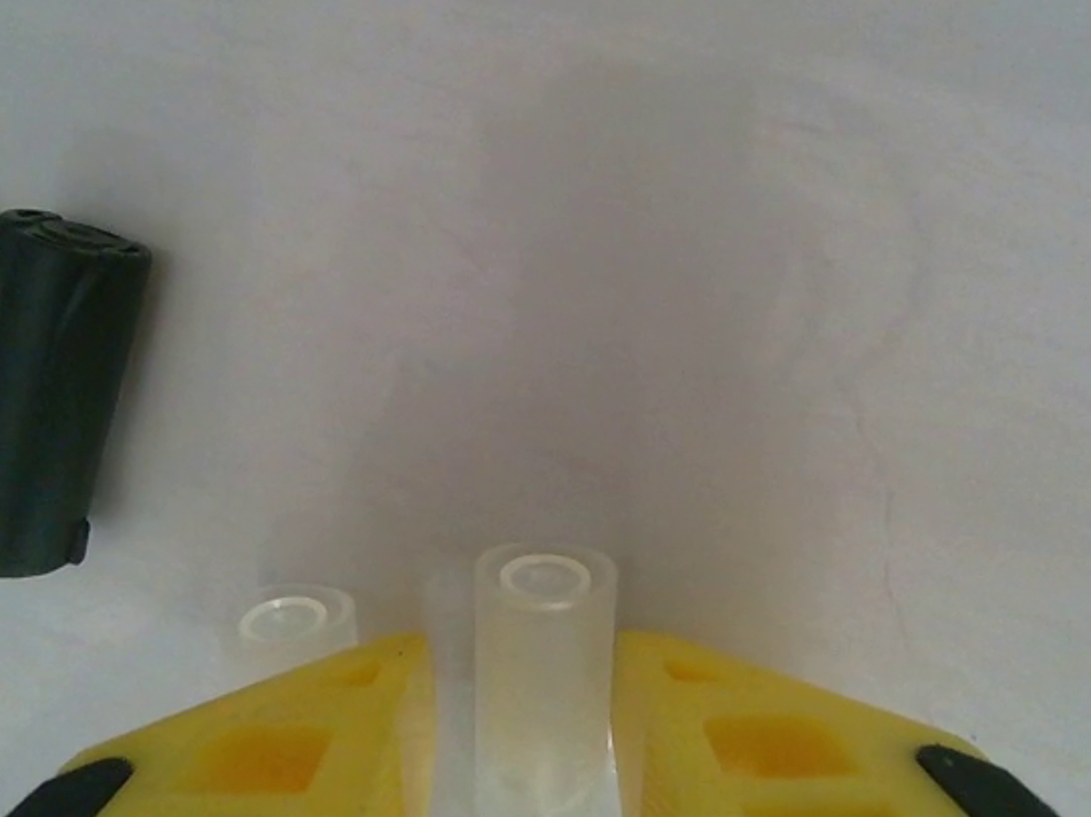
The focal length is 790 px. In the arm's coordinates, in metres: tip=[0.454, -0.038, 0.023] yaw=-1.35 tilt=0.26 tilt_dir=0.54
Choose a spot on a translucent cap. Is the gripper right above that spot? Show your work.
Translucent cap: at (544, 671)
Where the gripper would land: (521, 671)
Error right in the picture ≈ 0.003 m
Error up in the picture ≈ 0.002 m
Picture right, in the arm's axes = (cos(yaw), sin(yaw)) = (cos(-1.35), sin(-1.35)) = (0.219, -0.976)
Picture up, in the arm's axes = (-sin(yaw), cos(yaw)) = (0.976, 0.219)
Move = error right * picture right + error up * picture up = 0.003 * (0.219, -0.976) + 0.002 * (0.976, 0.219) = (0.003, -0.002) m
Goal = tip + move = (0.454, -0.038) + (0.003, -0.002) = (0.457, -0.040) m
Length of the move = sqrt(0.003^2 + (-0.002)^2) = 0.004 m
Lined up (within 0.02 m)? 0.004 < 0.02, so yes
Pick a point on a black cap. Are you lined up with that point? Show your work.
Black cap: at (35, 389)
Where the gripper would land: (521, 671)
Error right in the picture ≈ -0.049 m
Error up in the picture ≈ 0.037 m
Picture right, in the arm's axes = (cos(yaw), sin(yaw)) = (cos(-1.35), sin(-1.35)) = (0.219, -0.976)
Picture up, in the arm's axes = (-sin(yaw), cos(yaw)) = (0.976, 0.219)
Move = error right * picture right + error up * picture up = -0.049 * (0.219, -0.976) + 0.037 * (0.976, 0.219) = (0.025, 0.056) m
Goal = tip + move = (0.454, -0.038) + (0.025, 0.056) = (0.479, 0.018) m
Length of the move = sqrt(0.025^2 + 0.056^2) = 0.061 m
Lined up (within 0.02 m)? 0.061 >= 0.02, so no
